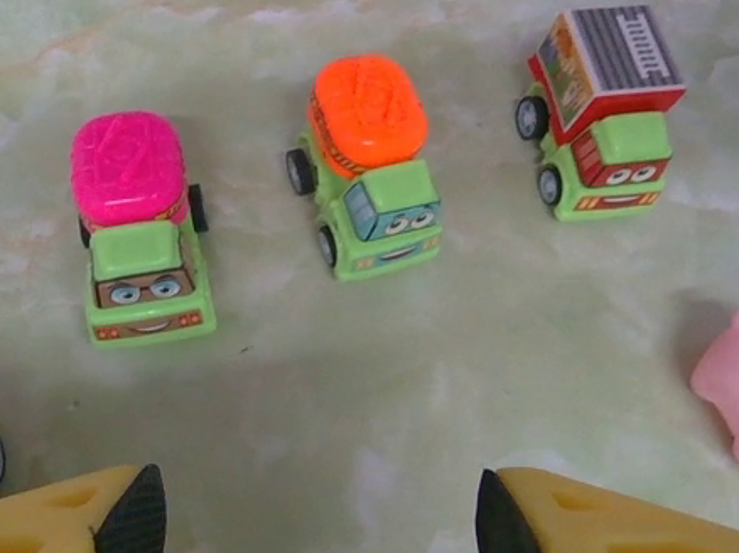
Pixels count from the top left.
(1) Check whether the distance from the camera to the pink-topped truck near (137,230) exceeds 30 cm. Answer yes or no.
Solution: No
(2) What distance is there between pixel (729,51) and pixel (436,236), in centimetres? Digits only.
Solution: 13.6
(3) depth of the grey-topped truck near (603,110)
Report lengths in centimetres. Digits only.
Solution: 17.3
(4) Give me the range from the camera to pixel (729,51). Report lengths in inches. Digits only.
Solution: 9.1
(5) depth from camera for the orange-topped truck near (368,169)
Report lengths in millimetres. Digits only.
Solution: 159
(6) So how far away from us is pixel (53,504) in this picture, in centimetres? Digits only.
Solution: 7.5
